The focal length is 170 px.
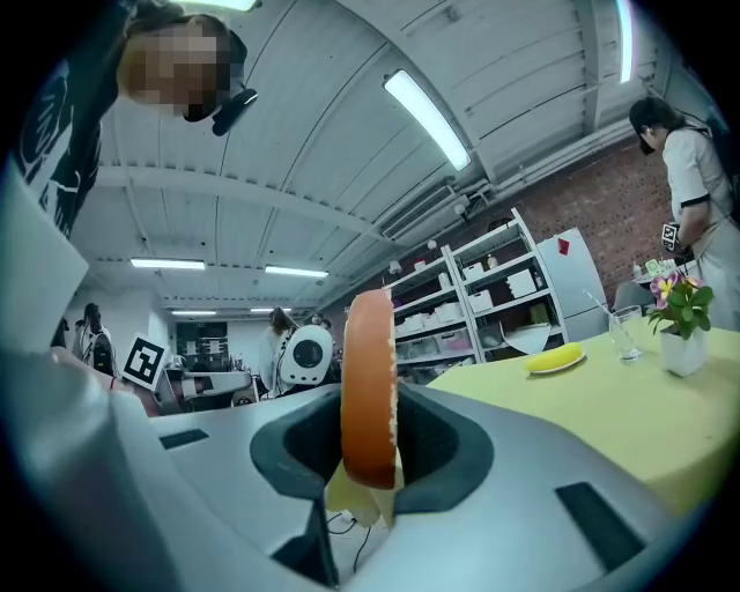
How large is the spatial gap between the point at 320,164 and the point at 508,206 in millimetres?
2712

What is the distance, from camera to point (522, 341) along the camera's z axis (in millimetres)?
1463

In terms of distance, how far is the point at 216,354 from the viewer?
14.927ft

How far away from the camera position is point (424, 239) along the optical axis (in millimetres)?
3104

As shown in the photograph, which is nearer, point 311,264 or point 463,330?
point 463,330

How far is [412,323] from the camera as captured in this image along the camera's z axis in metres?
2.593

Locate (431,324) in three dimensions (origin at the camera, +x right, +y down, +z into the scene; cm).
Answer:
(84.3, 38.4, 240.1)

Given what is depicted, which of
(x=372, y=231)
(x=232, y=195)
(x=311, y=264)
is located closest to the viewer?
(x=232, y=195)

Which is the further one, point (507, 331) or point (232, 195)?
point (507, 331)

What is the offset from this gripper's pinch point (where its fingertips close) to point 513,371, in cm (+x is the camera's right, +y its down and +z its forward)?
(45.7, 18.4, 33.5)

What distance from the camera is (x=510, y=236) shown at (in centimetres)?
193.5

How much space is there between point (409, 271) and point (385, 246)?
30.09 inches

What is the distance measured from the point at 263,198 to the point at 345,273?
3010mm

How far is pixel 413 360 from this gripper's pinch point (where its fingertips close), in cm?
272.4

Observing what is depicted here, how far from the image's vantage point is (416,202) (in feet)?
8.255

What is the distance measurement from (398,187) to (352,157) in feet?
2.692

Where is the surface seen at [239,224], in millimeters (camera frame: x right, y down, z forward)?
(-1931, -1057, 2067)

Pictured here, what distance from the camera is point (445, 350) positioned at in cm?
217.5

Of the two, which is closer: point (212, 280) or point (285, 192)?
point (285, 192)

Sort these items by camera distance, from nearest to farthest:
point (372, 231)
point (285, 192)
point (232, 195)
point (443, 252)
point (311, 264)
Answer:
point (232, 195) < point (285, 192) < point (443, 252) < point (372, 231) < point (311, 264)

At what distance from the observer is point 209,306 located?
396.4cm

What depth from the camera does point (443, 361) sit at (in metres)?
2.354

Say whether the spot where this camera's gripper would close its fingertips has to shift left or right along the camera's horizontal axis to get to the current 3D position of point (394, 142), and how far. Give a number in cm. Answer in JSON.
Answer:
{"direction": "right", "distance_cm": 24.8}

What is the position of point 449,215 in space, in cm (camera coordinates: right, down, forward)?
(121.6, -130.6, 249.9)

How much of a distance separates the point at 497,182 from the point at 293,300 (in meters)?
5.912

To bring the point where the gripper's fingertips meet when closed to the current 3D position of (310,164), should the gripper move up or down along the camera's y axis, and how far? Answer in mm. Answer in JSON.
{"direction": "up", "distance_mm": 1527}

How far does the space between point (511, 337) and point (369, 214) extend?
262.9 centimetres
